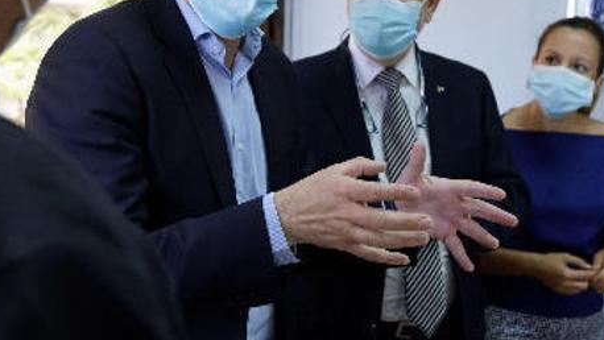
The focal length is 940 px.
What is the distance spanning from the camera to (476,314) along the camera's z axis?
213 centimetres

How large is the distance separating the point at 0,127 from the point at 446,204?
1.28 m

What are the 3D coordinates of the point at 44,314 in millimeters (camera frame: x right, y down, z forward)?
(-131, 73, 482)

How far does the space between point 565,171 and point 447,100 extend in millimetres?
469

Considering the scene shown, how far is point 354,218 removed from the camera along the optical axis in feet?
4.56

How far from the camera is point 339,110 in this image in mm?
2075

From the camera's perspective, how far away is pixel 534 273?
7.55 ft

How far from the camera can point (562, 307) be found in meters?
2.37

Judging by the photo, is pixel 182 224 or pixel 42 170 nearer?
pixel 42 170

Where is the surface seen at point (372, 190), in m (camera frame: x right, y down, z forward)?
(0.10, 0.03, 1.39)

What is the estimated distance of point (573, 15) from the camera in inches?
128

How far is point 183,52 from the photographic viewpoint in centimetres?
152

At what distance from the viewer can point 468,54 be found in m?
3.41

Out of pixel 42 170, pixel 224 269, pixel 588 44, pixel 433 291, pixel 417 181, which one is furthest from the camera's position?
pixel 588 44

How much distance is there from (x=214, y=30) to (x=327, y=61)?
1.87 ft

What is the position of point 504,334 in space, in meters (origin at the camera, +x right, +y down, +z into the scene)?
(0.50, 0.40, 2.35)

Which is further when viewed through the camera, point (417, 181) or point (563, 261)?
point (563, 261)

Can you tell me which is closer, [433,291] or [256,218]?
[256,218]

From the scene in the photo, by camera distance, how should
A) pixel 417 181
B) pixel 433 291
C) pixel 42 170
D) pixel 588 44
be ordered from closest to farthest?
pixel 42 170
pixel 417 181
pixel 433 291
pixel 588 44

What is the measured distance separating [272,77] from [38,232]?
1249 millimetres

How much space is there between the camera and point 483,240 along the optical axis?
5.77ft

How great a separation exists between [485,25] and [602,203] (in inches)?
45.3

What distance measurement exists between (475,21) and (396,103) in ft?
4.48
